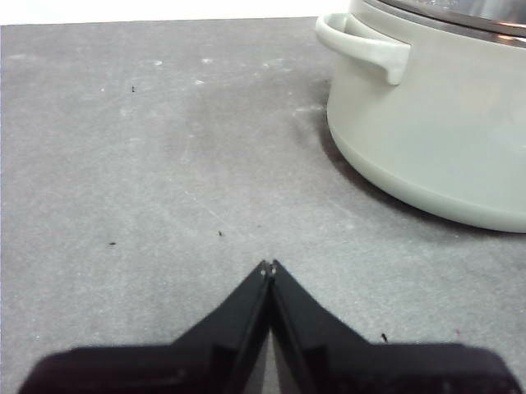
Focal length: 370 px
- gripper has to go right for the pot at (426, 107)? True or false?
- True.
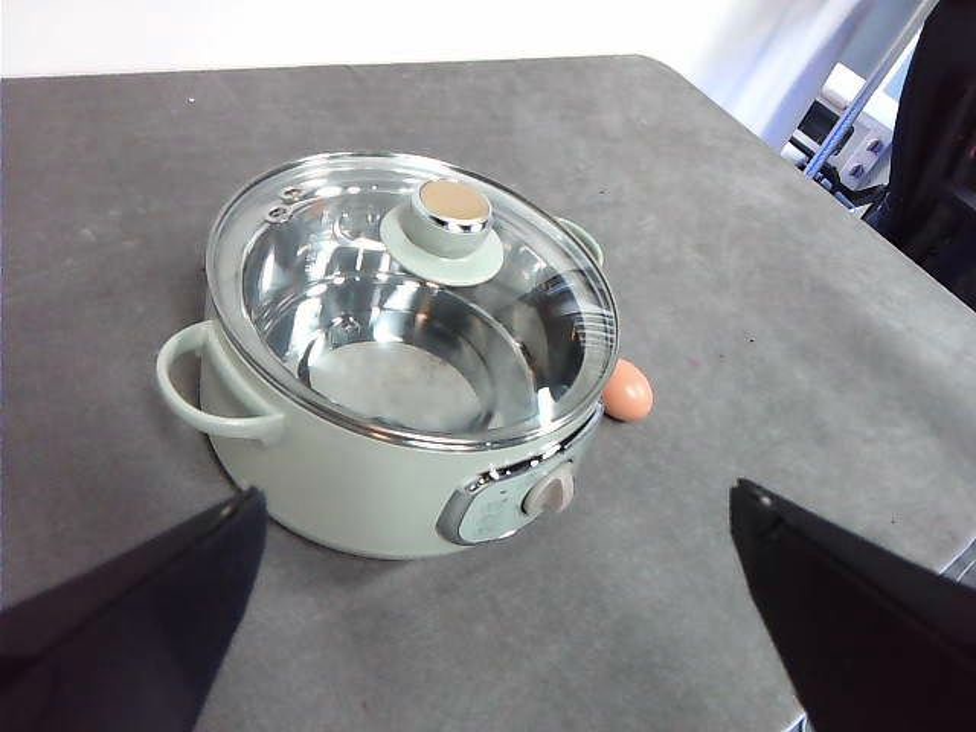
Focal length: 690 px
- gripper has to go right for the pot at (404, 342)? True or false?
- False.
